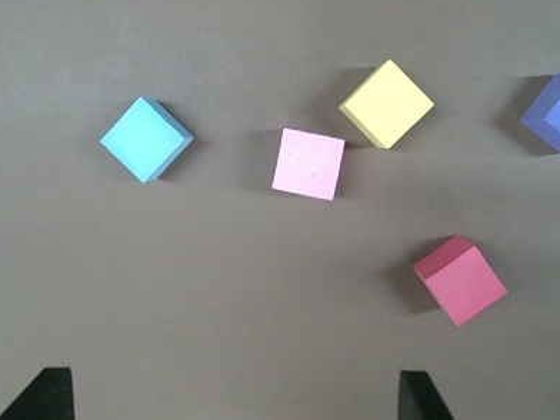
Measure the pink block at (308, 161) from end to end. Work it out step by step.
Actual size ≈ 5.9 cm
Edge pixels: (302, 195), (314, 134)
Size in the image = √((314 − 302)² + (195 − 134)²) = 62 px
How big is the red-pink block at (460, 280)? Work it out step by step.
Actual size ≈ 7.4 cm
Edge pixels: (438, 249), (482, 310)
Size in the image = √((482 − 438)² + (310 − 249)²) = 75 px
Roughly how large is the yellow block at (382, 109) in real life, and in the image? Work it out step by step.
Actual size ≈ 6.4 cm
Edge pixels: (362, 130), (410, 81)
Size in the image = √((410 − 362)² + (130 − 81)²) = 69 px
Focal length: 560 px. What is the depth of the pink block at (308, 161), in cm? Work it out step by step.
Depth = focal length × actual size / size in the image = 560 × 5.9 / 62 = 53.3 cm
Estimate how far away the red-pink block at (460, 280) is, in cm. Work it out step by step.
Depth = focal length × actual size / size in the image = 560 × 7.4 / 75 = 55.3 cm
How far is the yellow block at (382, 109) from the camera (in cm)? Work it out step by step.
Depth = focal length × actual size / size in the image = 560 × 6.4 / 69 = 51.9 cm
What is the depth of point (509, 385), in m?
0.619
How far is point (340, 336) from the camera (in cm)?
61.9
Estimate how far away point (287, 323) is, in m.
0.619
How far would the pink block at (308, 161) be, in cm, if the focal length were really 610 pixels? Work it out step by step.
Depth = focal length × actual size / size in the image = 610 × 5.9 / 62 = 58.0 cm
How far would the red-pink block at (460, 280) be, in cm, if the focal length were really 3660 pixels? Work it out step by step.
Depth = focal length × actual size / size in the image = 3660 × 7.4 / 75 = 361.1 cm
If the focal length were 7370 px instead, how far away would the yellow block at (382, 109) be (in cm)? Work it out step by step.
Depth = focal length × actual size / size in the image = 7370 × 6.4 / 69 = 683.6 cm
